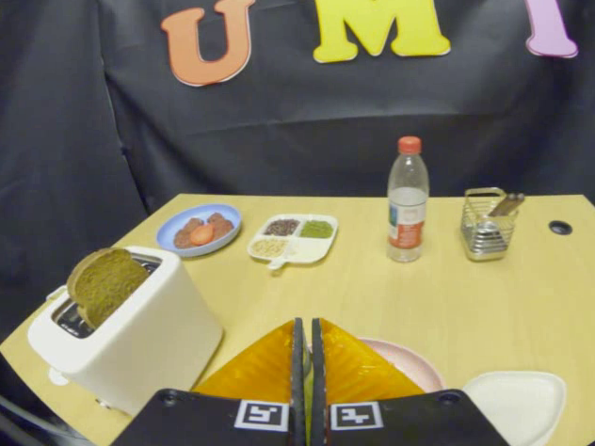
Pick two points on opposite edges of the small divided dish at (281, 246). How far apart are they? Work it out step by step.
Actual span ≈ 16.3 cm
Edge pixels: (251, 239), (333, 239)
Apparent span = 333 - 251 = 82 px
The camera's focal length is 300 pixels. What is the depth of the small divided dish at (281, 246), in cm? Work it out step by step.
Distance from the camera = focal length * actual span / apparent span = 300 * 16.3 / 82 = 59.6 cm
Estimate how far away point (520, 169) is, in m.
0.725
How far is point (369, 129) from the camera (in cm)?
77.6
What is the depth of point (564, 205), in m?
0.549
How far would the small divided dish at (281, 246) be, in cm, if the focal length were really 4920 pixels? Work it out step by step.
Distance from the camera = focal length * actual span / apparent span = 4920 * 16.3 / 82 = 978.0 cm
